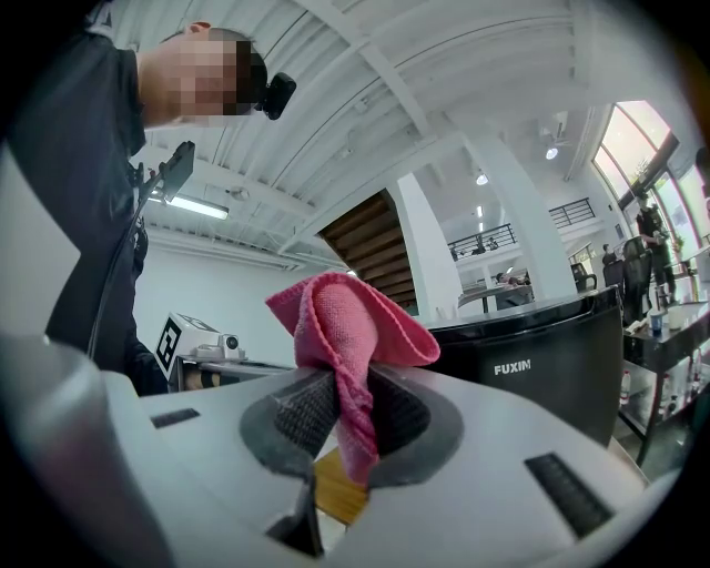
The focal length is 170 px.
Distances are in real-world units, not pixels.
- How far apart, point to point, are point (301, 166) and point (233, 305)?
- I'd say 245 cm.
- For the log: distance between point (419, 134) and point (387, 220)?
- roughly 116 cm
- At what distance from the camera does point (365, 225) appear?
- The camera is 248 cm from point (365, 225).
